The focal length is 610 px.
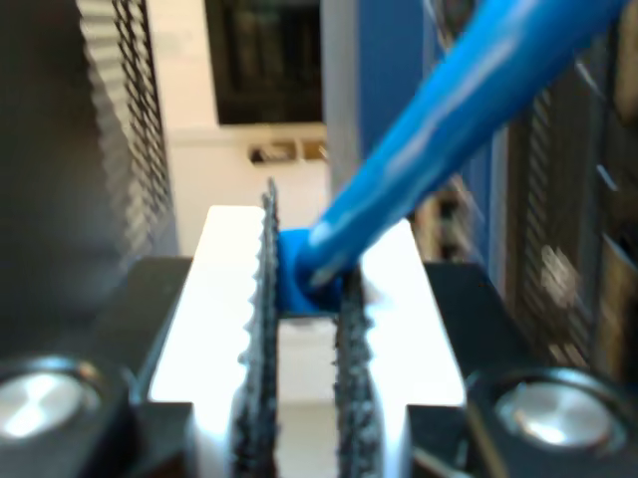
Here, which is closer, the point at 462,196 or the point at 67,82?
the point at 462,196

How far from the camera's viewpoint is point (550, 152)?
0.185m

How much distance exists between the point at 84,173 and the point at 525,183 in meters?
0.289

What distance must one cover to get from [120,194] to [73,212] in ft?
0.293

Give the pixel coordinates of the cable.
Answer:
(439, 139)

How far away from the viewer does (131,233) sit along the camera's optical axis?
1.558 ft

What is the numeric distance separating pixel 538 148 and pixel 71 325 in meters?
0.284

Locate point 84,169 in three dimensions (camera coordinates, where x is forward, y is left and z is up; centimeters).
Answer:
(38.3, 15.2, 4.2)

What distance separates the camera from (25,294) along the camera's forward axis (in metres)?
0.303

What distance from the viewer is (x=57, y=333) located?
338mm

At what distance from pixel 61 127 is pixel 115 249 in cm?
11.3

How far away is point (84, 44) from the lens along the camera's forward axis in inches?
15.28

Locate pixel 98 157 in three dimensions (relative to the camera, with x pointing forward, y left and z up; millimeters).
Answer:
(408, 152, 53)

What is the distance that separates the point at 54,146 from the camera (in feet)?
1.120

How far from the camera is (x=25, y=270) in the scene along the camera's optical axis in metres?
0.304

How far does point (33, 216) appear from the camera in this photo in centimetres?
31.4

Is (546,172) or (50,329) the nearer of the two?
(546,172)
